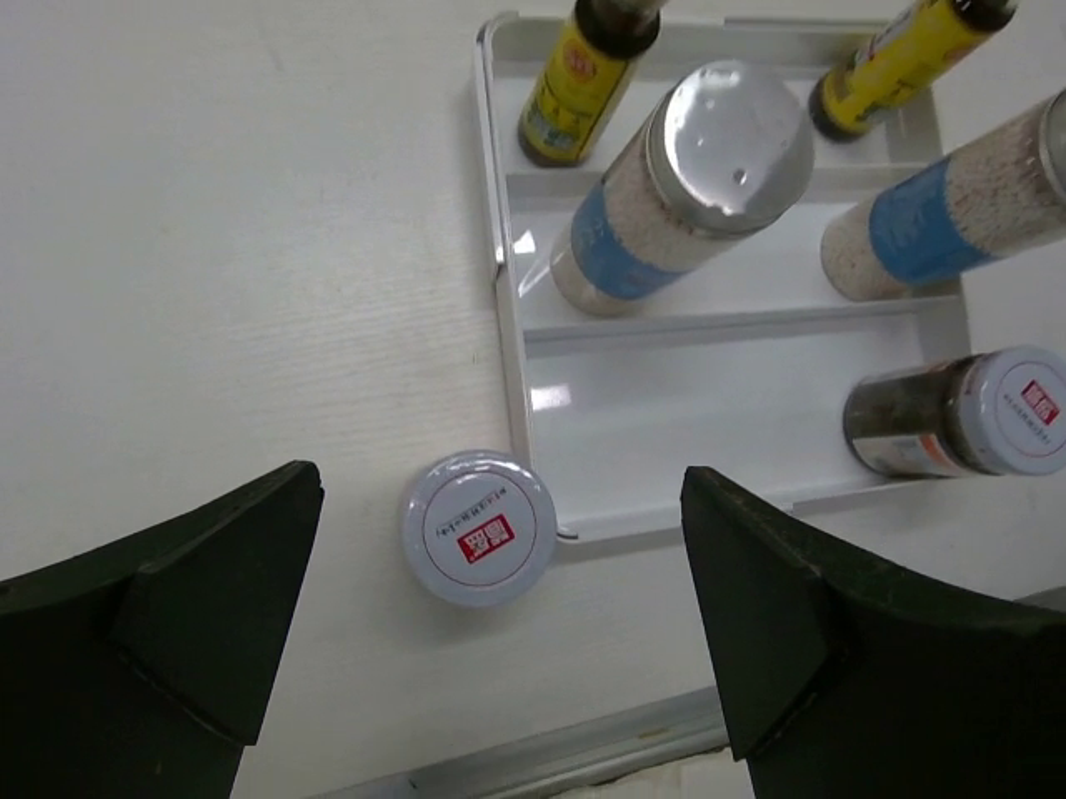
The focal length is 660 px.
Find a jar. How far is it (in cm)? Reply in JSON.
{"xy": [978, 415], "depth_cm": 29.7}
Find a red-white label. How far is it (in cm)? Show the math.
Location: (493, 533)
Edge pixels: (462, 552), (508, 526)
Apparent size = √((508 − 462)² + (552 − 526)²) = 53 px
Actual size ≈ 2.0 cm
Depth = focal length × actual size / apparent size = 660 × 2.0 / 53 = 24.9 cm
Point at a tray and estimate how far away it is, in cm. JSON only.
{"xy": [730, 375], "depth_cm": 37.8}
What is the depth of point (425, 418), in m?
0.348
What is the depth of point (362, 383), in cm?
34.4
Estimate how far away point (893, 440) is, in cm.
34.8
